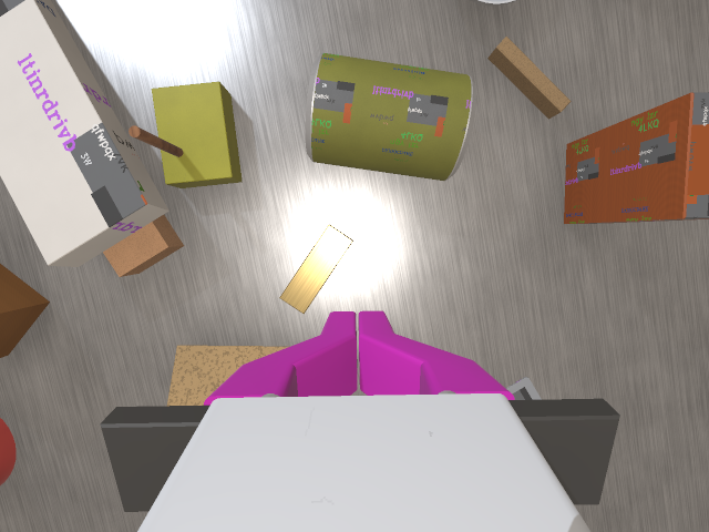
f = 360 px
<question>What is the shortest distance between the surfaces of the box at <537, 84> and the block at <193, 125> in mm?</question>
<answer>216</answer>
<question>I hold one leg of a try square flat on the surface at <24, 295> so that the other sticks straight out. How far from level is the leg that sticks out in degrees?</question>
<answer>0</answer>
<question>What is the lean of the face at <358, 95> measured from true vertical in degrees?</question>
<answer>89</answer>
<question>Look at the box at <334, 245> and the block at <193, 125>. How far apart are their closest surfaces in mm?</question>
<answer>82</answer>
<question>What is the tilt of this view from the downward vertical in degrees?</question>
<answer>5</answer>
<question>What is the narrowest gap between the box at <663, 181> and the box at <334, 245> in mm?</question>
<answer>183</answer>
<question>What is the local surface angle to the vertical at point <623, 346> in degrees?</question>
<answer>90</answer>
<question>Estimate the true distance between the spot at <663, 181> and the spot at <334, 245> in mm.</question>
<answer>217</answer>
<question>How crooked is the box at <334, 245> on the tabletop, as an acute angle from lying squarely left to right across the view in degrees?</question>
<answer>56</answer>
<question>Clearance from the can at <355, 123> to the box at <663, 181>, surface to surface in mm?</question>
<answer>101</answer>
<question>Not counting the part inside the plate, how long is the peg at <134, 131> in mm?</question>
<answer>57</answer>
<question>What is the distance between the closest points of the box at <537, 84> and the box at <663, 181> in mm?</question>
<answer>26</answer>
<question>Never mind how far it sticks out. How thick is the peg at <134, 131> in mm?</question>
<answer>7</answer>
